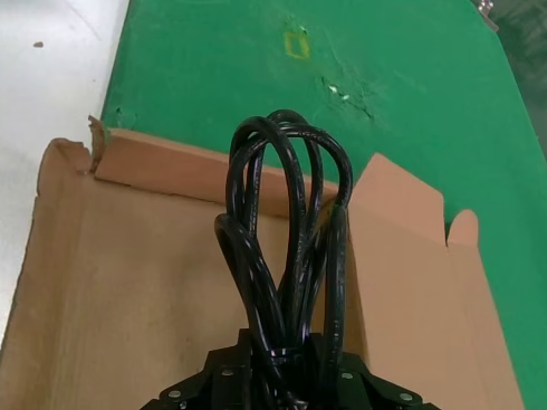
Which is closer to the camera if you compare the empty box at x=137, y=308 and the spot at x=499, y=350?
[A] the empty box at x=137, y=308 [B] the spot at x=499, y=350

A

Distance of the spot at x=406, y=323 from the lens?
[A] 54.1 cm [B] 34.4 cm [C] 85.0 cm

B

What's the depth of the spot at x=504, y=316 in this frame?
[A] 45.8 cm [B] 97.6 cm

A

